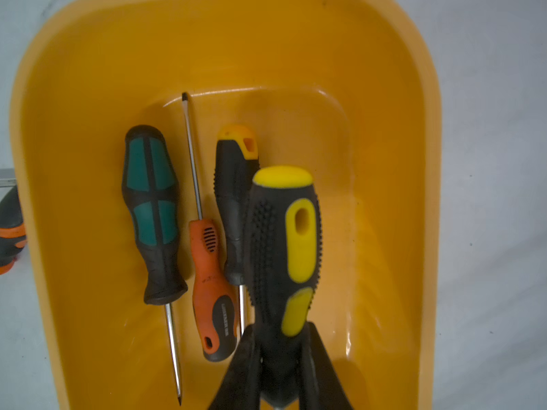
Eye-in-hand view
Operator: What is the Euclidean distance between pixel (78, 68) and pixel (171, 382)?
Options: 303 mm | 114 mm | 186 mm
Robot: 186 mm
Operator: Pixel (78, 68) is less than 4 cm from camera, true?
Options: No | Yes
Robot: No
